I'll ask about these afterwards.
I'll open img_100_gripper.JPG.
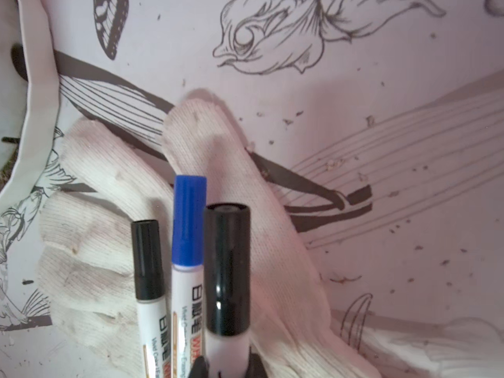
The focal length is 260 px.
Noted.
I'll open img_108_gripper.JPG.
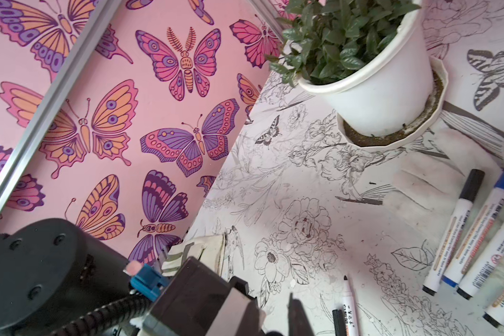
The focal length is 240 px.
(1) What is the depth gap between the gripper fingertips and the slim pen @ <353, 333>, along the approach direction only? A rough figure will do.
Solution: Approximately 123 millimetres.
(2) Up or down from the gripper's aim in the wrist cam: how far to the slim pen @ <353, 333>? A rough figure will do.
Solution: That's 201 millimetres down, gripper frame.
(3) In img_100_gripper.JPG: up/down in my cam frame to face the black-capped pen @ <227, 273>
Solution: Go up to aim at the black-capped pen @ <227, 273>.
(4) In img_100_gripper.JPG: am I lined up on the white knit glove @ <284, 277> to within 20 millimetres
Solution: no
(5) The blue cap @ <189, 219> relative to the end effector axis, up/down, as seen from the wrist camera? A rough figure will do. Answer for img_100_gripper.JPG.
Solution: Roughly 42 millimetres up.
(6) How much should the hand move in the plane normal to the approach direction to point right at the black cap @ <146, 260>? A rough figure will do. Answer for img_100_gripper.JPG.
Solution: Shift 38 millimetres to the left and 18 millimetres up.
